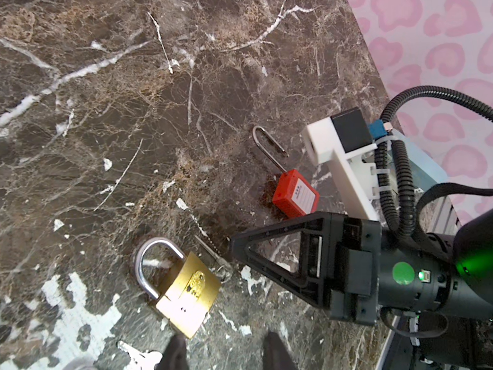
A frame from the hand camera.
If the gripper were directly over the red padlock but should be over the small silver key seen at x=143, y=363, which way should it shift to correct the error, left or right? left
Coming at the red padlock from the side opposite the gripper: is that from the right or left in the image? right
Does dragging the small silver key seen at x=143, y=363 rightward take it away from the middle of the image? no
